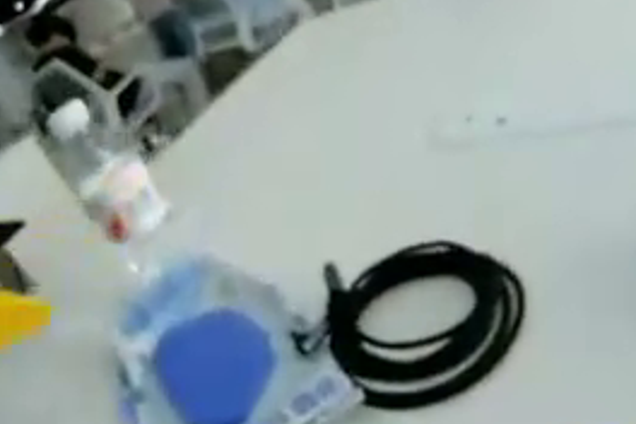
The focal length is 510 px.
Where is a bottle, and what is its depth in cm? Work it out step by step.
Location: (95, 157)
Endpoints: (63, 105), (152, 239)
Size in the image = √((152 − 63)² + (239 − 105)²) = 161 px
Actual size ≈ 12.7 cm
Depth = focal length × actual size / size in the image = 510 × 12.7 / 161 = 40.2 cm
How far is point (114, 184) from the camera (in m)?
0.378
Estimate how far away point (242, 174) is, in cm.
55.8
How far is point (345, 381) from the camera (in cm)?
24.4
